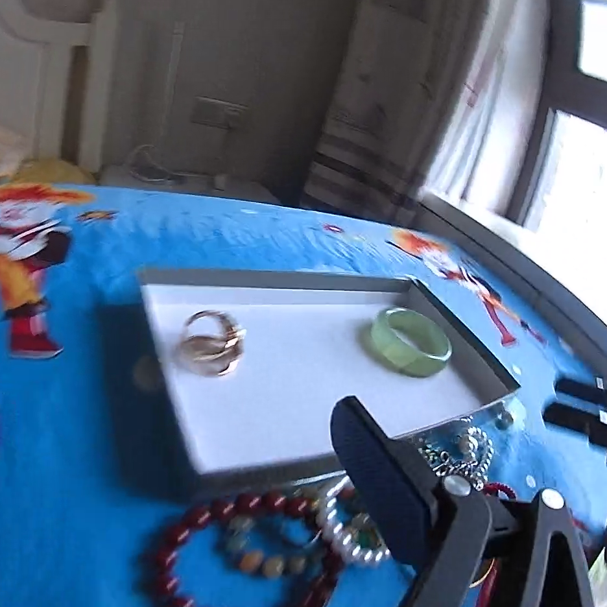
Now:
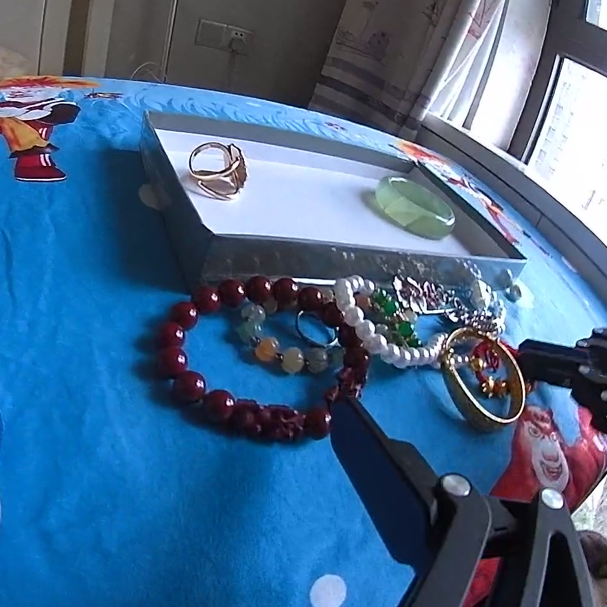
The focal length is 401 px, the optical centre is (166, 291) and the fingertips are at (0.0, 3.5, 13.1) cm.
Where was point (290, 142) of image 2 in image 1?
[286, 283]
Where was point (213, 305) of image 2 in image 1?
[203, 522]
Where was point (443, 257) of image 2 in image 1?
[430, 428]
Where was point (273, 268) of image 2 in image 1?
[260, 482]
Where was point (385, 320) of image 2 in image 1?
[361, 525]
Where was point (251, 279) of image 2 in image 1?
[239, 496]
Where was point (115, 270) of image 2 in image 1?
[112, 478]
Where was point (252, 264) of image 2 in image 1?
[241, 482]
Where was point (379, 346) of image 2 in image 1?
[351, 557]
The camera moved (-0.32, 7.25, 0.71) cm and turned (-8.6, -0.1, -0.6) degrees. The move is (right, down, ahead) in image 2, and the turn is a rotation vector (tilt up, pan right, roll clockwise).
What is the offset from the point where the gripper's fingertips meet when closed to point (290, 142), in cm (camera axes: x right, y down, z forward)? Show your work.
In image 1: (286, 283)
Lens distortion: too large to triangulate
Depth ≈ 31.6 cm
Right of the camera ≈ 10.6 cm
Down from the camera ≈ -12.8 cm
Offset = (right, down, depth) - fingertips = (10.6, -12.8, 31.6) - (0.0, 3.5, 13.1) = (10.6, -16.3, 18.5) cm
If I closed now, would that point be between the fingertips? no
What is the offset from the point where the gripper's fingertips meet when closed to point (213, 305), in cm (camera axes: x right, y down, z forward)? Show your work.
In image 1: (203, 522)
Lens distortion: too large to triangulate
Depth ≈ 16.0 cm
Right of the camera = (x - centre x) * depth / focal length = (213 - 166) * 16.0 / 401 = 1.9 cm
Down from the camera = (y - centre y) * depth / focal length = (305 - 291) * 16.0 / 401 = 0.6 cm
Offset = (right, down, depth) - fingertips = (1.9, 0.6, 16.0) - (0.0, 3.5, 13.1) = (1.9, -2.9, 2.9) cm
If I closed now, would that point be between the fingertips? no
